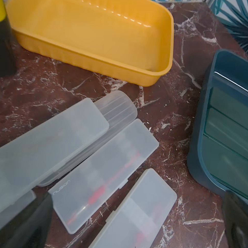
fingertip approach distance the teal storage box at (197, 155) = 16.5 cm
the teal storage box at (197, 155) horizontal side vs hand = right
